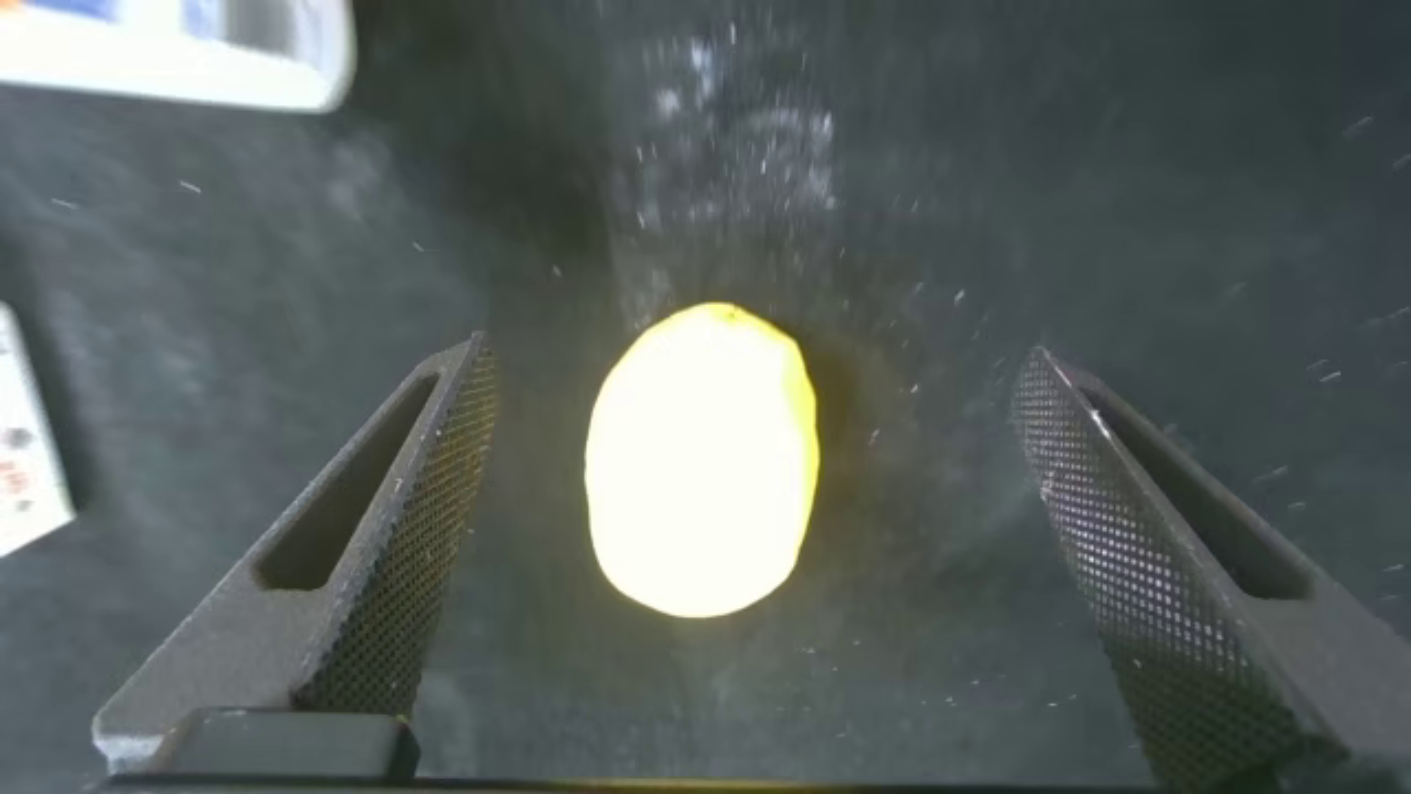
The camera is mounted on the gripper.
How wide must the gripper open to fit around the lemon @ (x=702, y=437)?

5.6 cm

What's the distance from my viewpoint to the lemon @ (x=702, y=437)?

16.3 cm

